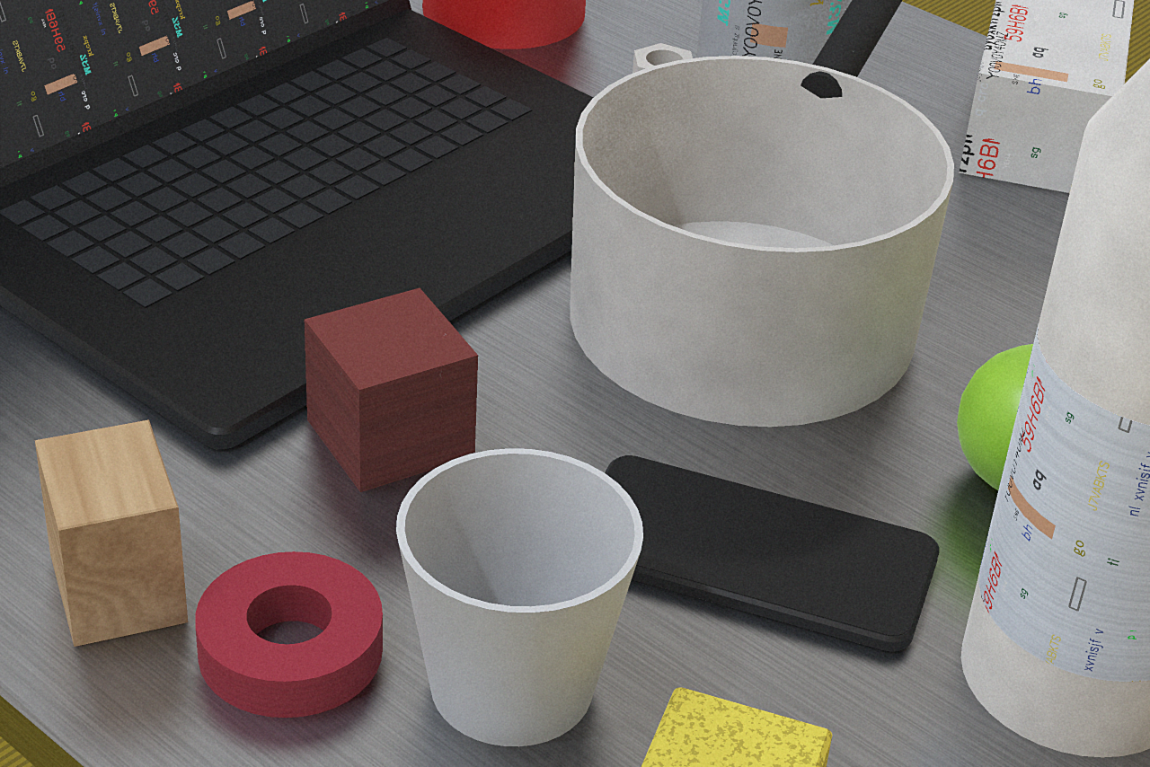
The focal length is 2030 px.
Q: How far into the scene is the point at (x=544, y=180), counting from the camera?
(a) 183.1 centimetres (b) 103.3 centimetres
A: b
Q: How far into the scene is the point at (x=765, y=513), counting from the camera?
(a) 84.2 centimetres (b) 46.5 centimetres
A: a
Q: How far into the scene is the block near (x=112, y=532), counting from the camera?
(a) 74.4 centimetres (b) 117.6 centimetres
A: a
